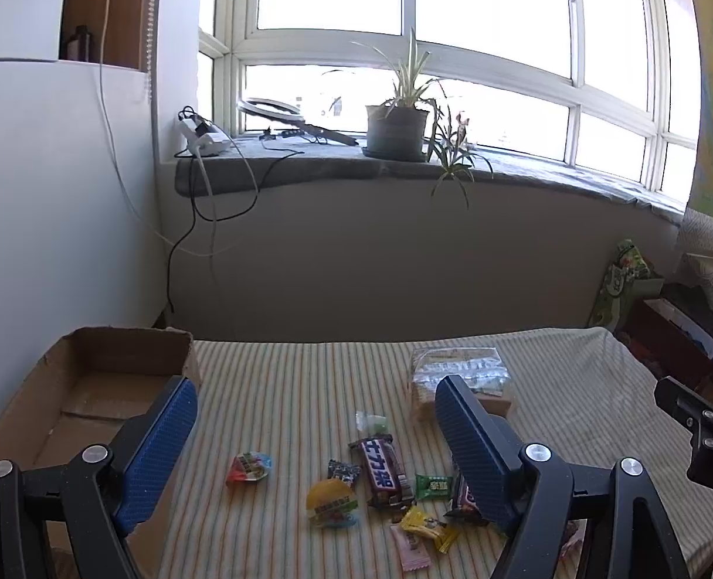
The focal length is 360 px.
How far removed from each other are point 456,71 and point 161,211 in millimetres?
1283

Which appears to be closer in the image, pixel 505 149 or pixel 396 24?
pixel 396 24

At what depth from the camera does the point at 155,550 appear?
17.5cm

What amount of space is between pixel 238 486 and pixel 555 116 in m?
1.88

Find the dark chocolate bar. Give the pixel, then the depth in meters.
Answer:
[380,471], 0.276 meters

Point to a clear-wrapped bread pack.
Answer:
(461, 368)

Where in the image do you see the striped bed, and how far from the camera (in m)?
(265, 568), 0.197 m

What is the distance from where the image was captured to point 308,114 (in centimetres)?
130.5

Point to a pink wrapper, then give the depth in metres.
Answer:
(411, 547), 0.221 metres

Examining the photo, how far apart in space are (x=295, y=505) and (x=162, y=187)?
661mm

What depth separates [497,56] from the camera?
1.28m

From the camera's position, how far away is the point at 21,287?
27.5cm

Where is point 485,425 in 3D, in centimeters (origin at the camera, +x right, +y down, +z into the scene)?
(3.4, 3.5, 8.6)

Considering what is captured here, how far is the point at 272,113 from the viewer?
101.5cm

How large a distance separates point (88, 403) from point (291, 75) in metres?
1.36

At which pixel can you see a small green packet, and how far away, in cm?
(432, 486), 27.9 cm

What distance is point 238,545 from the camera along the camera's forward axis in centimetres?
21.0

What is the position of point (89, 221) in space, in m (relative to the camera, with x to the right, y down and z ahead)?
(-0.389, -0.100, 0.418)

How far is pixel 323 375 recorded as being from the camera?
404 millimetres

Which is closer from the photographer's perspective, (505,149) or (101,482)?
(101,482)

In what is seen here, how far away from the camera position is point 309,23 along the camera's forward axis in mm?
1145

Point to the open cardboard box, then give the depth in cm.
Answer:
(112, 363), 34.8 cm

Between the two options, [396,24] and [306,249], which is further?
[396,24]
